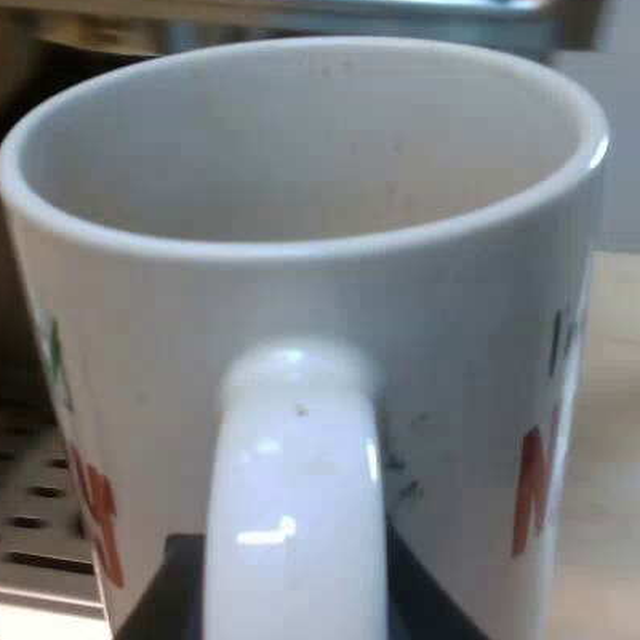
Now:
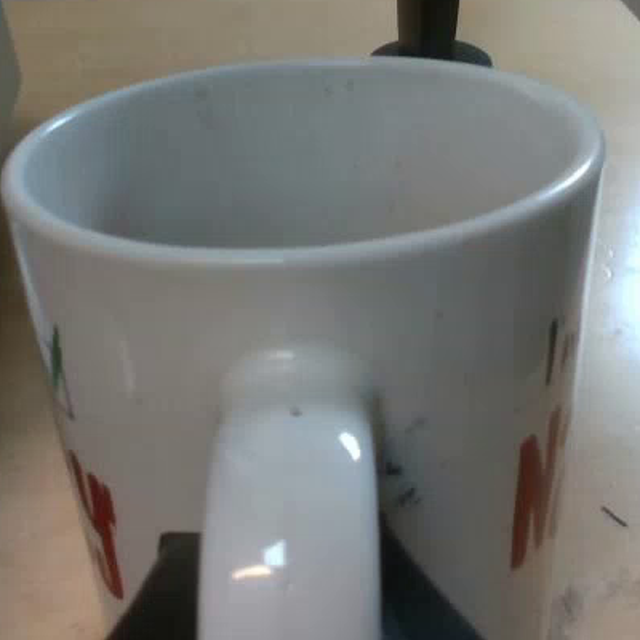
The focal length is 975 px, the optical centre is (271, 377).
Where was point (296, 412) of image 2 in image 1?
moved
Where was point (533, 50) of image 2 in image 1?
out of view
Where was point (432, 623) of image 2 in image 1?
on the gripper
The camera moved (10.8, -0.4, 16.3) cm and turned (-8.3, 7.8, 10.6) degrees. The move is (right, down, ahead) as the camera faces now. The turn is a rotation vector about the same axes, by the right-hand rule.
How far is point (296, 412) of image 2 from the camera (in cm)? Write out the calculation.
In image 1: it moved, so can't triangulate
Depth ≈ 10.4 cm
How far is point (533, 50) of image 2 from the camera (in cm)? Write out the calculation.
In image 1: out of view, so can't triangulate
Depth ≈ 42.1 cm
